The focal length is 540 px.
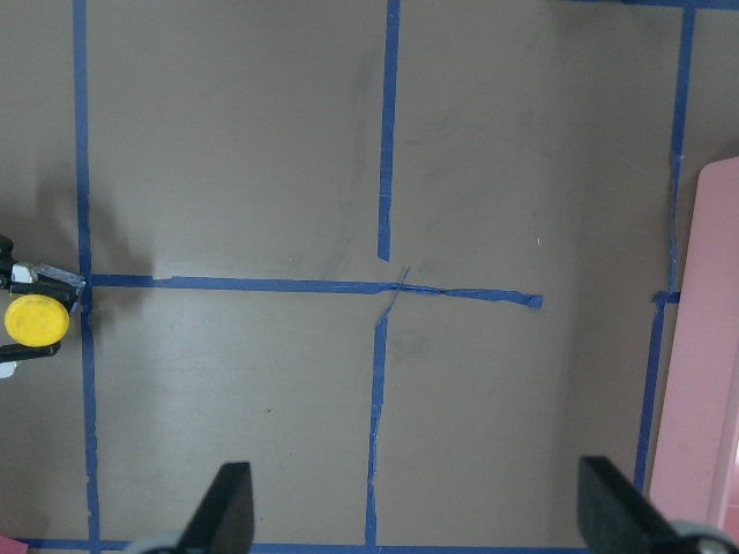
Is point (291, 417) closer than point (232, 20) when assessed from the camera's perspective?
No

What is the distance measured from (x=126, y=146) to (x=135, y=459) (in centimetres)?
26.5

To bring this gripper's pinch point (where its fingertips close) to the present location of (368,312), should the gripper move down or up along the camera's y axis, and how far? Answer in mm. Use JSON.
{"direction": "up", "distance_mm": 30}

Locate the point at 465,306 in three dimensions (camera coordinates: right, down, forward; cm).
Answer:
(8.0, 2.3, 45.1)

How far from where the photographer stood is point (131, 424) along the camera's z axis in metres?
0.457

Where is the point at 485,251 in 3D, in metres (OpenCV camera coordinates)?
(0.095, -0.023, 0.445)

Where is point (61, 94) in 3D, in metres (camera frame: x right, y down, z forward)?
(-0.243, -0.145, 0.419)

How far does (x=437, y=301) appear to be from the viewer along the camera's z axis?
450 mm

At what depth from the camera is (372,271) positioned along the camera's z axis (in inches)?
17.51

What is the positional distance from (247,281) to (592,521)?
13.80 inches

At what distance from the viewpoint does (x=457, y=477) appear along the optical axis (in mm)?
471

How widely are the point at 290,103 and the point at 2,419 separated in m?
0.362

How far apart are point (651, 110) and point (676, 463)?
11.39 inches

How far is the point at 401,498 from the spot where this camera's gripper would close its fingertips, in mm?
340

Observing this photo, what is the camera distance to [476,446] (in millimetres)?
467

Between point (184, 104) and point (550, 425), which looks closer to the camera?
point (184, 104)

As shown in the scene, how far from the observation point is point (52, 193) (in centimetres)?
43.0

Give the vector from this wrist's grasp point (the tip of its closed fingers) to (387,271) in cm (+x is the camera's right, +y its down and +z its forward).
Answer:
(0.1, -6.4, 28.5)

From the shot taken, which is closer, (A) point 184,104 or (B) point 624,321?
(A) point 184,104

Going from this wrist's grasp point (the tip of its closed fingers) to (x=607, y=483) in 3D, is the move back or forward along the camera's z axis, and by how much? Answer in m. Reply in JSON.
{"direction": "back", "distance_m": 0.032}

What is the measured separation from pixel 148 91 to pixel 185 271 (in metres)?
0.144

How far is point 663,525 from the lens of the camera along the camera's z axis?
0.111m

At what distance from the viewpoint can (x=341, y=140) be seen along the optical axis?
429 mm

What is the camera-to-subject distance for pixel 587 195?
44.1 cm

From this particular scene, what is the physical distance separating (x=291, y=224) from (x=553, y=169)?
218 mm
